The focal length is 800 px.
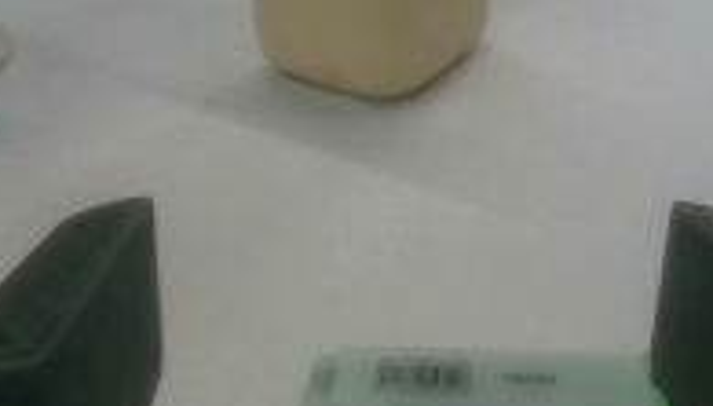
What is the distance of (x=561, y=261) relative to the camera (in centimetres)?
24.5

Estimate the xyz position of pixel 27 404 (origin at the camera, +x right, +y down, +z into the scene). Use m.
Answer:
(-0.028, 0.017, 0.066)

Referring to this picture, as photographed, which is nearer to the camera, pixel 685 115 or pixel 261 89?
pixel 685 115

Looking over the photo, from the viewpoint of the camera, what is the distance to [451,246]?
25.5 cm

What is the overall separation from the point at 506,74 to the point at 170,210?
0.15m

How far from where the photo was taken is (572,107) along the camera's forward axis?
315 mm

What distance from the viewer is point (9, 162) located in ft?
1.03

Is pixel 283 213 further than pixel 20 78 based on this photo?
No

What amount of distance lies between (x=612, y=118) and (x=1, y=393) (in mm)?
277

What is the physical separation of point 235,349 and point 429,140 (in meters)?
0.12

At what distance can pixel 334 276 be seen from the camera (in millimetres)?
248

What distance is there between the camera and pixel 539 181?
27.8cm

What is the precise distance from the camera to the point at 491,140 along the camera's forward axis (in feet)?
0.99

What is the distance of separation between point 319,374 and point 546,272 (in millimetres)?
82

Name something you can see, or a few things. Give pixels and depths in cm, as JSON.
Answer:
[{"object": "green-tipped highlighter", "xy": [495, 400], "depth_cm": 18.6}]

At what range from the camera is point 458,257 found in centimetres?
25.1

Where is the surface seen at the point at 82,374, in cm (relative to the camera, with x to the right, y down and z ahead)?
(-2.6, 1.6, 7.5)

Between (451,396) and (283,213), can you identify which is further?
(283,213)
